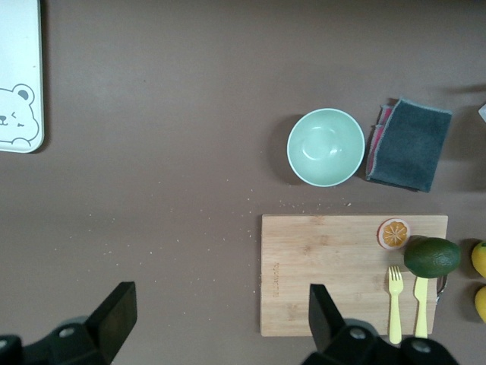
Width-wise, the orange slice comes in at 5.8 cm.
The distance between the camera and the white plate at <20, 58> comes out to 46.7 cm.
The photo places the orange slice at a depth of 51.2 cm.
